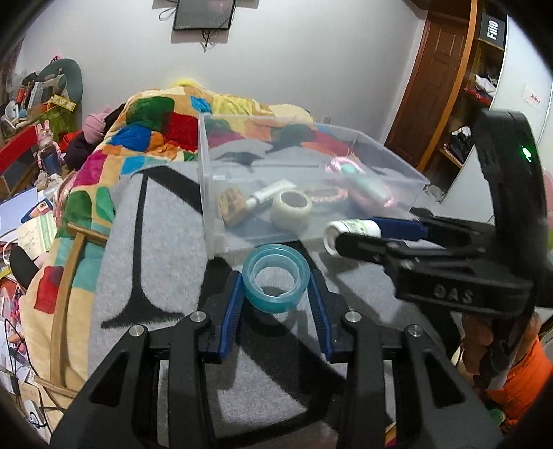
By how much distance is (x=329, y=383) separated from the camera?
10.4cm

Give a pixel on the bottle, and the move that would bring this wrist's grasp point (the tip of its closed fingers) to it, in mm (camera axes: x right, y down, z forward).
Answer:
(355, 226), offset (65, -32, 35)

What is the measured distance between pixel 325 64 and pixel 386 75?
0.782 m

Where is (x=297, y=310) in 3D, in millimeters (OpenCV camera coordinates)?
(15, 63, 145)

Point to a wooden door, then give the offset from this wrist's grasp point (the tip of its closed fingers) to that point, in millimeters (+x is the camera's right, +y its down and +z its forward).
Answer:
[429,86], offset (1560, -1431, 1268)

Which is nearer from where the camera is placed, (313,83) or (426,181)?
(426,181)

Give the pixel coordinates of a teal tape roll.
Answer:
[275, 276]

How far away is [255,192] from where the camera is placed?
0.461 feet

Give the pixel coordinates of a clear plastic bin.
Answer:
(221, 228)

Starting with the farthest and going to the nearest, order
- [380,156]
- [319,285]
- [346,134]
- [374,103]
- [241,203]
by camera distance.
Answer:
[374,103] → [346,134] → [380,156] → [241,203] → [319,285]

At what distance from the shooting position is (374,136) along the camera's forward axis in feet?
7.301

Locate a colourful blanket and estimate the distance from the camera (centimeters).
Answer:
(149, 131), 49.8 centimeters

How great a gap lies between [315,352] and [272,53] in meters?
1.809

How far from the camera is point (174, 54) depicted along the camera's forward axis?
40.13 inches

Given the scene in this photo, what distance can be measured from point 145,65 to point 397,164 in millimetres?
1694

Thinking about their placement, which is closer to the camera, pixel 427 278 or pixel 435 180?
pixel 427 278

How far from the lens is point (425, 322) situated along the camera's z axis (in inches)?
5.67

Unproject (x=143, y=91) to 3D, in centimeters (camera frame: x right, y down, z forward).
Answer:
(-99.0, -98.7, 112.0)

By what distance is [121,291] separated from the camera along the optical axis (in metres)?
0.122

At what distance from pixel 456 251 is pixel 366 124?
7.996 feet

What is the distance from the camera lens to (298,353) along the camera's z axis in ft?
0.392

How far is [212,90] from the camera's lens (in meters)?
1.355
